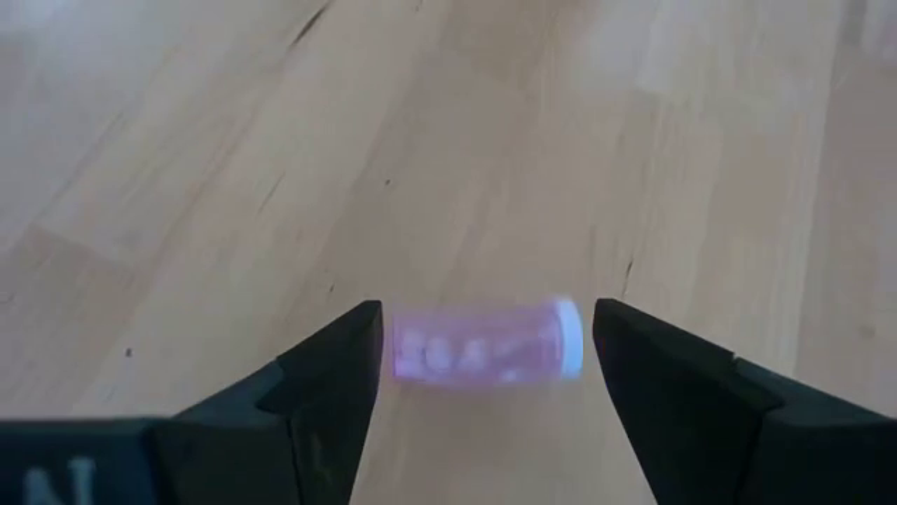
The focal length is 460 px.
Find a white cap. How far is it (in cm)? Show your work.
Location: (565, 306)
Opposite edges: (566, 297), (574, 378)
Apparent size = √((574 − 566)² + (378 − 297)²) = 81 px
Physical size ≈ 3.0 cm
Distance = focal length × physical size ÷ apparent size = 460 × 3.0 ÷ 81 = 17.0 cm
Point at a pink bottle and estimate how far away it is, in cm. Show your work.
Location: (512, 345)
Opposite edges: (395, 355), (582, 337)
Apparent size = √((582 − 395)² + (355 − 337)²) = 188 px
Physical size ≈ 6.9 cm
Distance = focal length × physical size ÷ apparent size = 460 × 6.9 ÷ 188 = 16.9 cm
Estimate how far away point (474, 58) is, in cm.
20.5
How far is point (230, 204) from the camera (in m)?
0.169
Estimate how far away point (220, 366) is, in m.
0.151
